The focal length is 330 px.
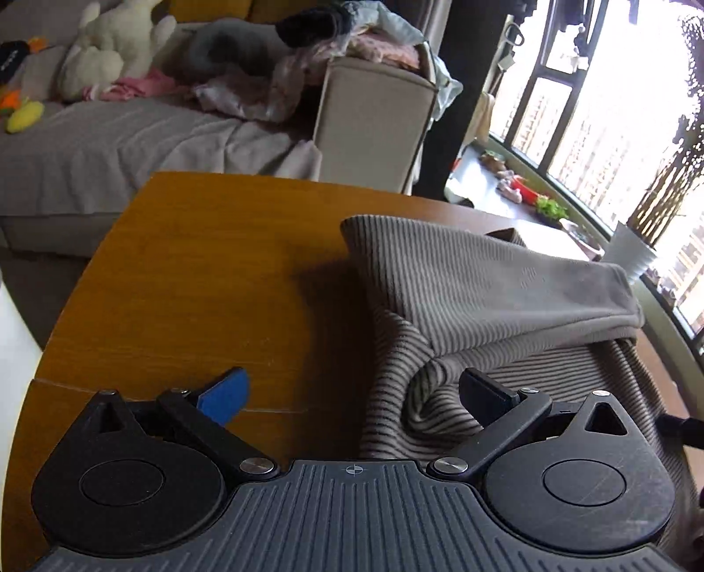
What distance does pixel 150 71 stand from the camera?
81.0 cm

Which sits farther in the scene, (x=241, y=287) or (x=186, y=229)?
(x=186, y=229)

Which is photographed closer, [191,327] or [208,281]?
[191,327]

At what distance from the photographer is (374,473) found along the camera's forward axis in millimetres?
58

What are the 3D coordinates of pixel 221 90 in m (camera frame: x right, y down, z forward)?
(-0.334, -0.512, 0.682)

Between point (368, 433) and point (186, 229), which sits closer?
point (368, 433)

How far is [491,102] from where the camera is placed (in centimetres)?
134.7

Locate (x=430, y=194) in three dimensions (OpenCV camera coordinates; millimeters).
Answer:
(344, -421, 1370)

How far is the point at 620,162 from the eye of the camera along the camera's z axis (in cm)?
169.1

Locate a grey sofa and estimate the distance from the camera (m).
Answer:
[110, 141], 0.567 m

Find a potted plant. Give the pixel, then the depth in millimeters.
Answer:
(634,260), 1271 millimeters

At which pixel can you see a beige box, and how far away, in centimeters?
[374, 128], 64.8 centimeters

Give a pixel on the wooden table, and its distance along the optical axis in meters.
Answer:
[211, 273], 0.214 meters

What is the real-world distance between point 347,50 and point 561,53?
2.96m

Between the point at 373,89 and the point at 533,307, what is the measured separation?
57.7 centimetres

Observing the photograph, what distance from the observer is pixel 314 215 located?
298mm

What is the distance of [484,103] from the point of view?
1.35m

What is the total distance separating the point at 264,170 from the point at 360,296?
0.54 m

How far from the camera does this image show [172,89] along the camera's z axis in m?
0.82

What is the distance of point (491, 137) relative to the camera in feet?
10.32

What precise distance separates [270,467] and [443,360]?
0.13m
